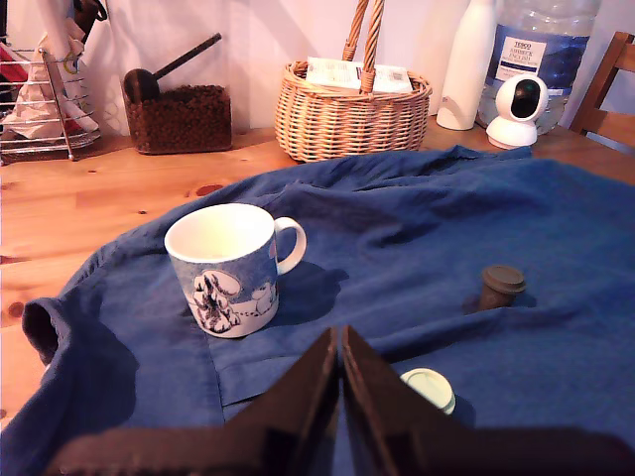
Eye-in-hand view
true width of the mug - 11.1 cm.
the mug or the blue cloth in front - The mug.
